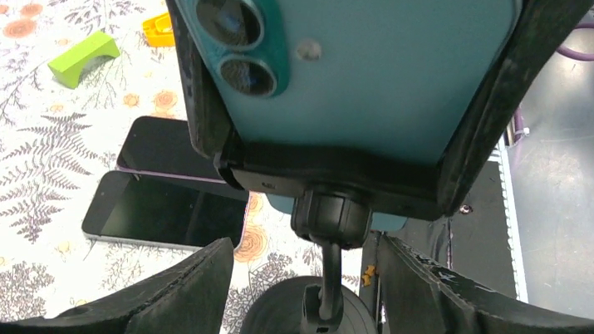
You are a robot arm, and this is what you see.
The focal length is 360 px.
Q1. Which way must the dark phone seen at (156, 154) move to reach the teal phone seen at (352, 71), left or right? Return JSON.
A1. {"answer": "right"}

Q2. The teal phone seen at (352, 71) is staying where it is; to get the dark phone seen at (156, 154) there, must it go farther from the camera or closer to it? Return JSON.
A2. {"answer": "closer"}

